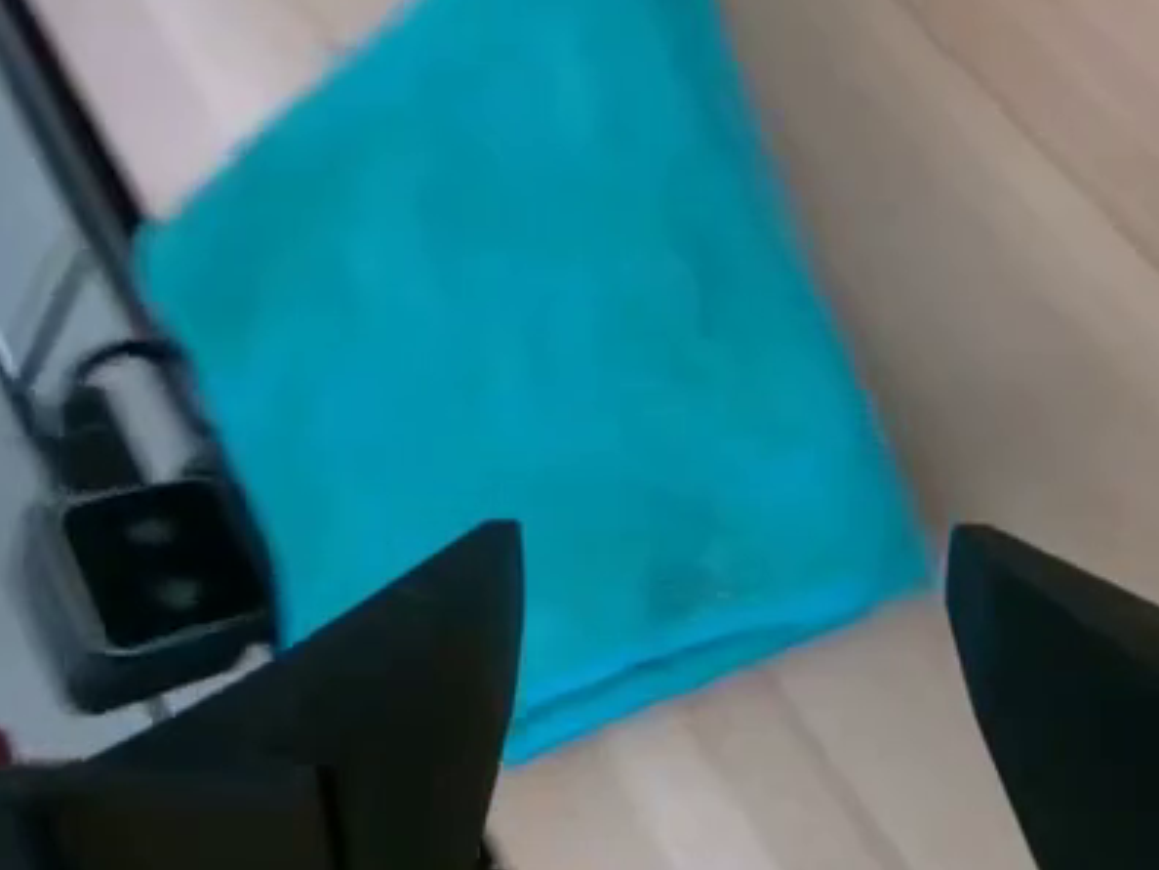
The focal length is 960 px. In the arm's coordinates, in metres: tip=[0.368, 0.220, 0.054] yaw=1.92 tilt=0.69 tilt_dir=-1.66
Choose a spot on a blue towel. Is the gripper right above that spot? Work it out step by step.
Blue towel: at (522, 376)
Going straight down, the gripper lands at: (922, 503)
Error right in the picture ≈ -0.079 m
Error up in the picture ≈ 0.017 m
Picture right, in the arm's axes = (cos(yaw), sin(yaw)) = (cos(1.92), sin(1.92)) = (-0.342, 0.940)
Picture up, in the arm's axes = (-sin(yaw), cos(yaw)) = (-0.940, -0.342)
Move = error right × picture right + error up × picture up = -0.079 × (-0.342, 0.940) + 0.017 × (-0.940, -0.342) = (0.011, -0.080) m
Goal = tip + move = (0.368, 0.220) + (0.011, -0.080) = (0.379, 0.140) m
Distance to move = √(0.011² + (-0.080)²) = 0.081 m
Lined up (within 0.02 m)? 0.081 ≥ 0.02, so no
